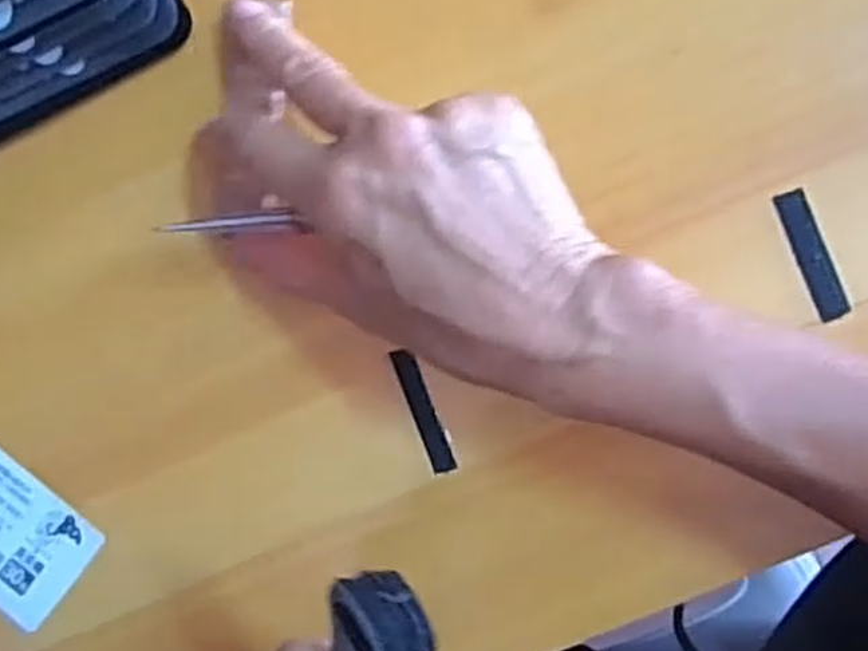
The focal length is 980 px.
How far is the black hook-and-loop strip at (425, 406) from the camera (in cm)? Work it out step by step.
Opposite edges: (398, 349), (448, 474)
Physical size ≈ 4.9 cm
Size in pixels = √((448 − 398)² + (474 − 349)²) = 135 px
Distance = focal length × physical size ÷ size in pixels = 980 × 4.9 ÷ 135 = 35.6 cm
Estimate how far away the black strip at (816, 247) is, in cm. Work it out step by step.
Opposite edges: (786, 192), (838, 320)
Physical size ≈ 4.8 cm
Size in pixels = √((838 − 786)² + (320 − 192)²) = 138 px
Distance = focal length × physical size ÷ size in pixels = 980 × 4.8 ÷ 138 = 34.1 cm
